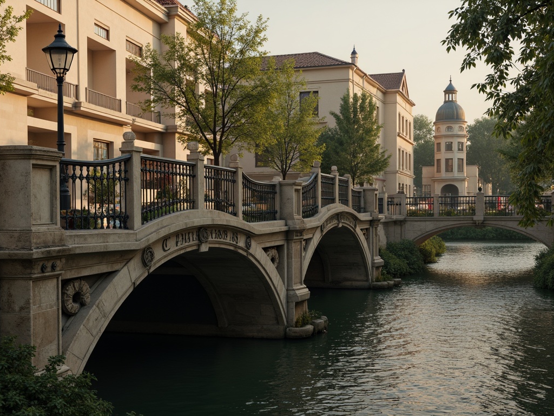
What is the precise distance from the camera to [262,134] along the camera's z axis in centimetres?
2662

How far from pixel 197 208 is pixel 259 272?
3963mm

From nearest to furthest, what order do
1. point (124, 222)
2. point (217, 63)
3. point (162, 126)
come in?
point (124, 222), point (217, 63), point (162, 126)

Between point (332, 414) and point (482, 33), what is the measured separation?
7.22m

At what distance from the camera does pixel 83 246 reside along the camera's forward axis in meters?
9.05

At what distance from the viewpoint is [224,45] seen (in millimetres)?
25668

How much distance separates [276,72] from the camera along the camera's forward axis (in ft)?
99.8

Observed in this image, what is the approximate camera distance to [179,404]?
12666 millimetres

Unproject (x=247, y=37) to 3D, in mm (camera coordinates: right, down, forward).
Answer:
(-1110, -6417, 25587)

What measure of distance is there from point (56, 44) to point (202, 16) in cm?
1543

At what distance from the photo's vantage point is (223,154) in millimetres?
29564

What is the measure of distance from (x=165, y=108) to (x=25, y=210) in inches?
1011

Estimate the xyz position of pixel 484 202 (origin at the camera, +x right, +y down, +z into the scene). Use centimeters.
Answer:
(1128, -31, 3745)

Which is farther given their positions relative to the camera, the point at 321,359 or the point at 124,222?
the point at 321,359

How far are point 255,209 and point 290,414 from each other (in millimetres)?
5746

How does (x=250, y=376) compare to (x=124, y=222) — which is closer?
(x=124, y=222)

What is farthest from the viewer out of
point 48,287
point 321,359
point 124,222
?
point 321,359

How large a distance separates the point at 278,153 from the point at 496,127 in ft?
87.8

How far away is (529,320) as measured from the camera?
21787 millimetres

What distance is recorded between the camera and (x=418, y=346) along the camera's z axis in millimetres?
17833

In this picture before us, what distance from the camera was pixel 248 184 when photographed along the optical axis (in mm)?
16236

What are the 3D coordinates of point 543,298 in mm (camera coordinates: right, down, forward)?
(10319, 3491, 26757)
